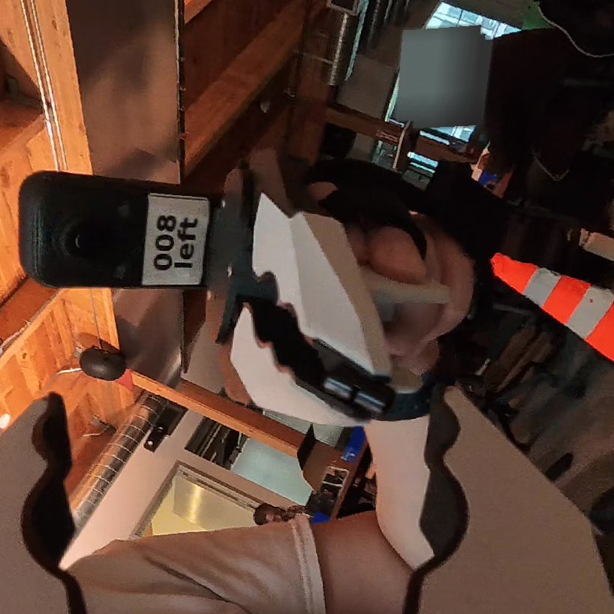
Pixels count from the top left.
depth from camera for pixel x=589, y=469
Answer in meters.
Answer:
2.26 m
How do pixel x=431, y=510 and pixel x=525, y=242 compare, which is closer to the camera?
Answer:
pixel x=431, y=510
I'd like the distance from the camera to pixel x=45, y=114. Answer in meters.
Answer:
3.68 m
